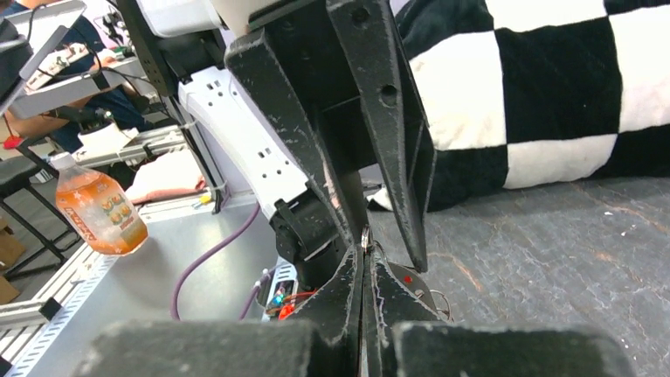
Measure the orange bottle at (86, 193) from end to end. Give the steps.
Physical size ≈ 20.6 cm
Edge pixels: (55, 155), (133, 251)
Apparent size = √((133 - 55)² + (251 - 155)²) = 124 px
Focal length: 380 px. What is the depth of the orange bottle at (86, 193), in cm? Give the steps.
Depth = focal length · physical size / apparent size = 380 · 20.6 / 124 = 63.1 cm
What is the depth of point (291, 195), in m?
0.461
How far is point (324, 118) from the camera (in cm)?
19.4
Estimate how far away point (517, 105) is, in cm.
51.5
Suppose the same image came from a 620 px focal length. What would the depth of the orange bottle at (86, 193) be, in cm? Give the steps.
Depth = focal length · physical size / apparent size = 620 · 20.6 / 124 = 103.0 cm
